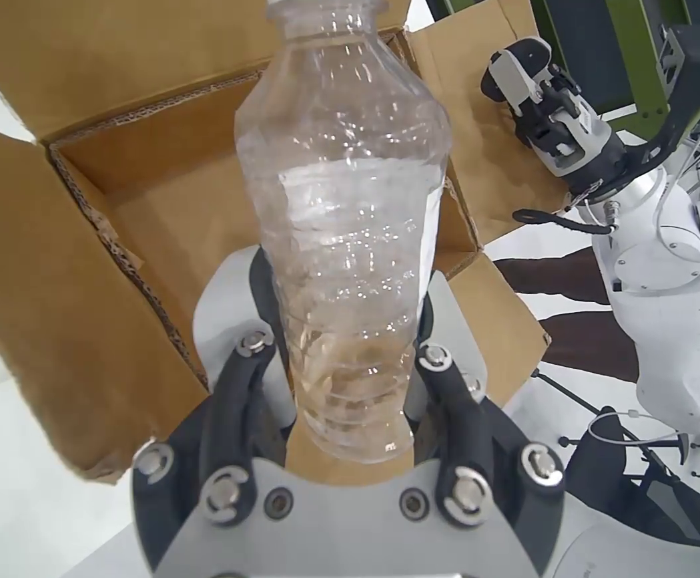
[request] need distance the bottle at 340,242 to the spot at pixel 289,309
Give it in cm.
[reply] approximately 2.9cm
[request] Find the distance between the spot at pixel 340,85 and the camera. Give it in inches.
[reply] approximately 2.9in
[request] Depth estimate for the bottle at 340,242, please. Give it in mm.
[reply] approximately 85mm
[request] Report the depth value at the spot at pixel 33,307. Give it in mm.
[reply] approximately 114mm
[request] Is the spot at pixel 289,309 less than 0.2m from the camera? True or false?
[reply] true
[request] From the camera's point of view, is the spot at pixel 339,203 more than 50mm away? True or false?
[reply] true
